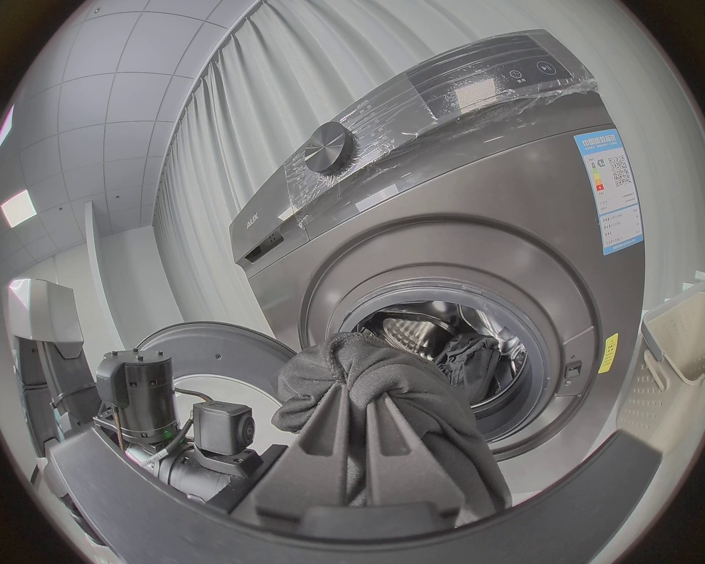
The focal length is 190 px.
which one is more distant the surface at <250, 254> or the surface at <467, 163>
Answer in a sentence.
Answer:
The surface at <250, 254> is deeper.
Figure out whether the surface at <180, 287> or the surface at <304, 195> is nearer the camera. Answer in a sentence.
Answer:
The surface at <304, 195> sits closer.
Tell me whether the surface at <212, 148> is closer to the camera than the surface at <266, 362>. Reply YES or NO.
Answer:
NO
Give me the depth of the surface at <321, 232>. Answer in a sentence.
Answer:
It's 234 millimetres away.
